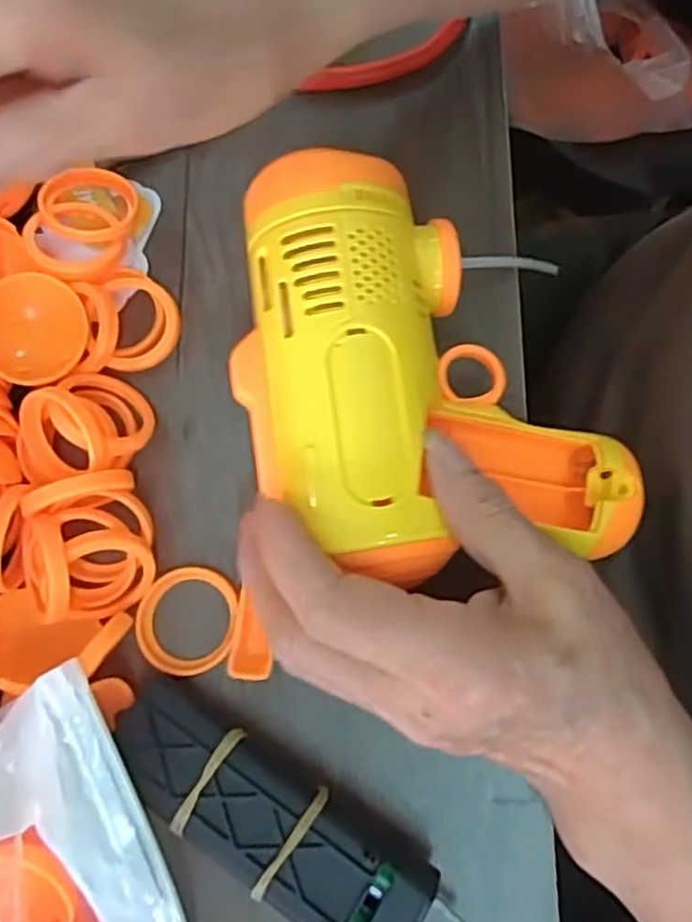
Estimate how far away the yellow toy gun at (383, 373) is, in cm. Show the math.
Endpoints: (285, 154), (605, 559)
Real size ≈ 17.3 cm
Apparent size = sqrt((605 - 285)^2 + (559 - 154)^2) = 516 px
Focal length ≈ 720 px
Distance from the camera = focal length * real size / apparent size = 720 * 17.3 / 516 = 24.1 cm
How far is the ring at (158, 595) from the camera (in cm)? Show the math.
Endpoints: (184, 566), (184, 677)
Real size ≈ 3.8 cm
Apparent size = 677 - 566 = 111 px
Distance from the camera = focal length * real size / apparent size = 720 * 3.8 / 111 = 24.6 cm
